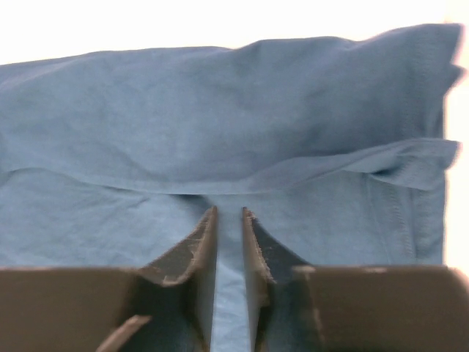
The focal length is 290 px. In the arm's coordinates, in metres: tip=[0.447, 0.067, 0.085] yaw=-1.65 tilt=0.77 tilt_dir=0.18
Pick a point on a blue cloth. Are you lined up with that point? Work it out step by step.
Blue cloth: pixel (315, 133)
Where the gripper would land if lowered straight down: (252, 193)
Gap right in the image ≈ 0.045 m
Gap up in the image ≈ 0.044 m
Image right, in the arm's axes = (cos(yaw), sin(yaw)) = (cos(-1.65), sin(-1.65)) = (-0.079, -0.997)
Image up, in the arm's axes = (-sin(yaw), cos(yaw)) = (0.997, -0.079)
Move = gap right × image right + gap up × image up = 0.045 × (-0.079, -0.997) + 0.044 × (0.997, -0.079) = (0.040, -0.048) m
Target = tip + move = (0.447, 0.067) + (0.040, -0.048) = (0.487, 0.019) m
Length of the move = √(0.040² + (-0.048)²) = 0.062 m
Lined up (within 0.02 m)? 0.062 ≥ 0.02, so no
